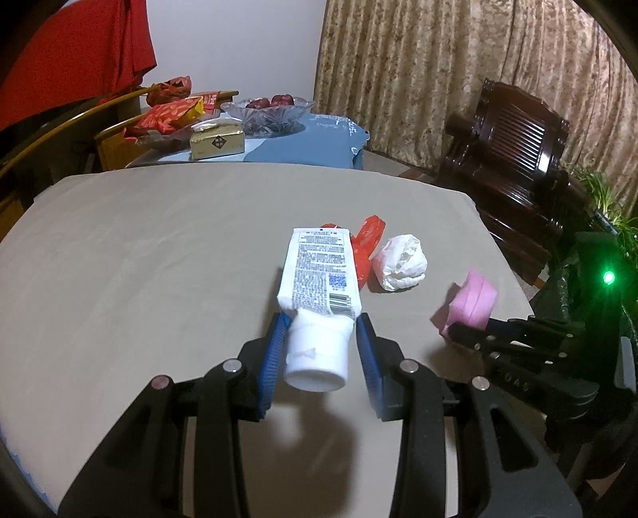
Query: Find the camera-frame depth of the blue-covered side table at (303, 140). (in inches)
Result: 22.6
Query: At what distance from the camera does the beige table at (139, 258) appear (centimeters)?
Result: 23.7
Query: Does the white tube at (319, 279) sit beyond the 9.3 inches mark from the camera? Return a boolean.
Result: false
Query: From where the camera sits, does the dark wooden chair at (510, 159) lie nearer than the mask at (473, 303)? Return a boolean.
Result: false
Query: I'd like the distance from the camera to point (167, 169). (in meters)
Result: 0.419
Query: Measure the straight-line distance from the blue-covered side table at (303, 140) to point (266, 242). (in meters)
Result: 0.418
